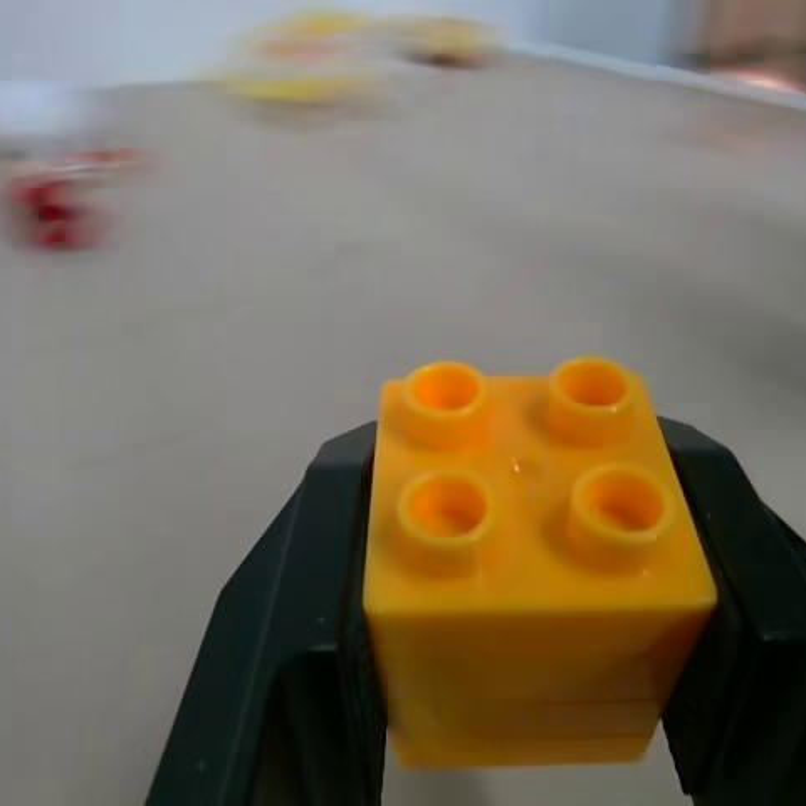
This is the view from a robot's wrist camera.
(1) Please, the length of the block seen at (539, 596)? A rough figure will do. Write numbers in words.
Solution: Five centimetres.
(2) Across, is the block seen at (539, 596) bigger than 2 centimetres? Reply YES or NO.
Solution: YES.
(3) Where along the depth axis is the block seen at (539, 596), counting from the camera? A rough figure will do. Write numbers in words.
Solution: Six centimetres.
